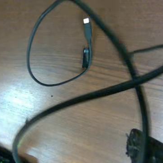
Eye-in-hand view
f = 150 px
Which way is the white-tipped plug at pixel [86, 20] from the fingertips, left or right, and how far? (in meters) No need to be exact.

0.04 m right, approximately.

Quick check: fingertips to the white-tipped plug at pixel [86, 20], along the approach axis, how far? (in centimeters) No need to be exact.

19 cm along the approach axis.

